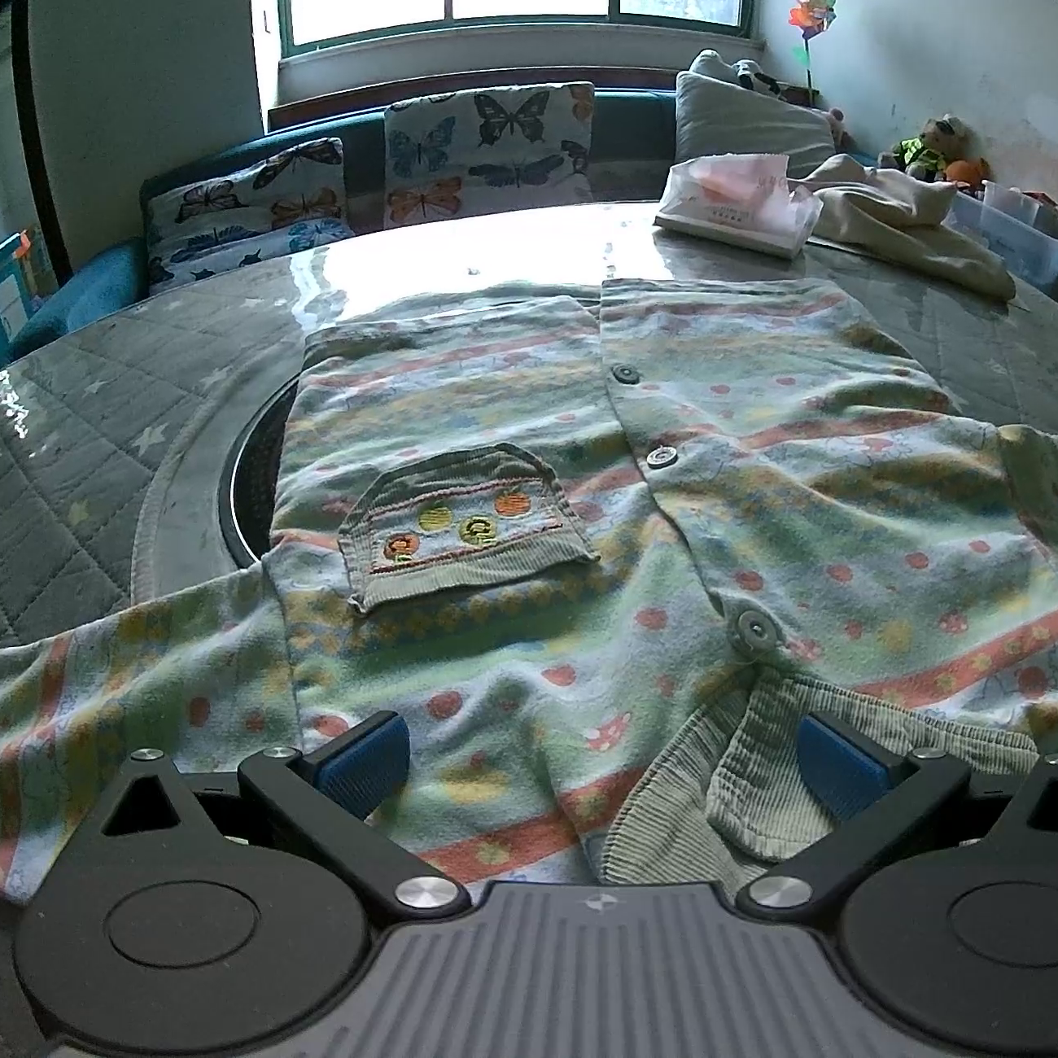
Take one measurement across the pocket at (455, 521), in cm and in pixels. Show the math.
Actual span: about 8.5 cm
Opposite edges: (340, 548), (564, 497)
Apparent span = sqrt((564 - 340)^2 + (548 - 497)^2) = 230 px
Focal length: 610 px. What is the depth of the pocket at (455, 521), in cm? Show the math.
Distance from the camera = focal length * actual span / apparent span = 610 * 8.5 / 230 = 22.5 cm
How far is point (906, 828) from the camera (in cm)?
6.9
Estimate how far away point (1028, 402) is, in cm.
30.0
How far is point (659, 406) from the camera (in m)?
0.256
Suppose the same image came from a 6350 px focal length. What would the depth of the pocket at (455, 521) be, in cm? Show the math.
Distance from the camera = focal length * actual span / apparent span = 6350 * 8.5 / 230 = 234.7 cm
